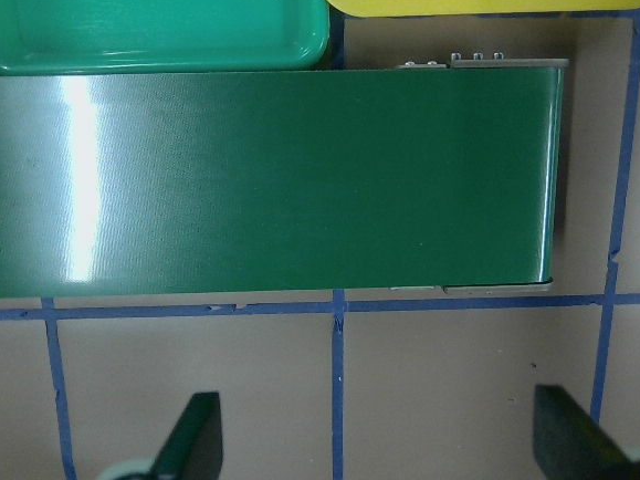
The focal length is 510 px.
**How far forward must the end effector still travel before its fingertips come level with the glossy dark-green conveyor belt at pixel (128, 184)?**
roughly 7.5 inches

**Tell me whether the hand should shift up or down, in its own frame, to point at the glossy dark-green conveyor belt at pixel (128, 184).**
up

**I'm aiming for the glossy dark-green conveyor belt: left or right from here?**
left

